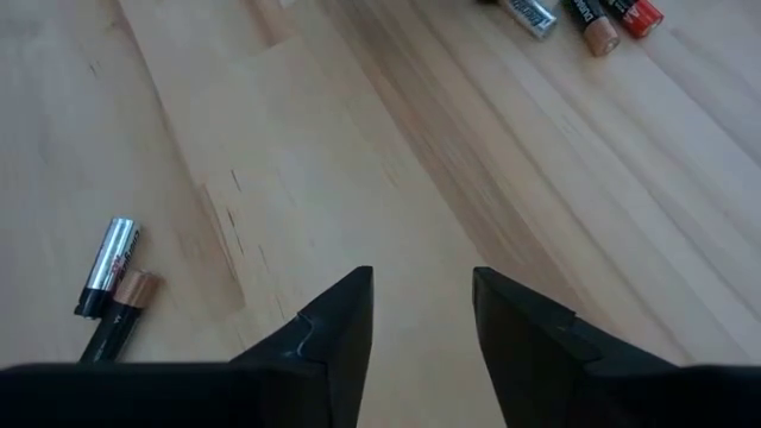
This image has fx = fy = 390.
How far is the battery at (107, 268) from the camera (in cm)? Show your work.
Real size ~ 4.9 cm
Edges: (88, 318), (128, 219)
Apparent size = sqrt((128 - 88)**2 + (318 - 219)**2) = 107 px
Distance = focal length * real size / apparent size = 390 * 4.9 / 107 = 17.9 cm
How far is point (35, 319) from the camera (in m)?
0.191
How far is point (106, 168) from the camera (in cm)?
21.6
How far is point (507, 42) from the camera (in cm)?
22.6
